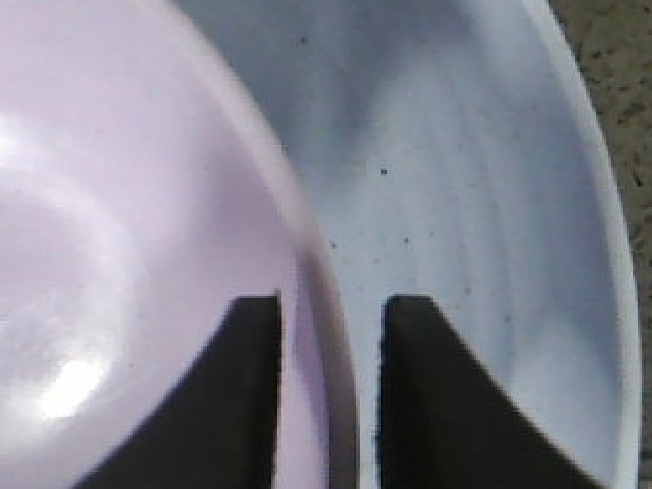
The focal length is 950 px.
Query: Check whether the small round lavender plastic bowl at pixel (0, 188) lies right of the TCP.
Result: No.
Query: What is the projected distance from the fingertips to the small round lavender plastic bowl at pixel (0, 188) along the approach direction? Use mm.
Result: 42
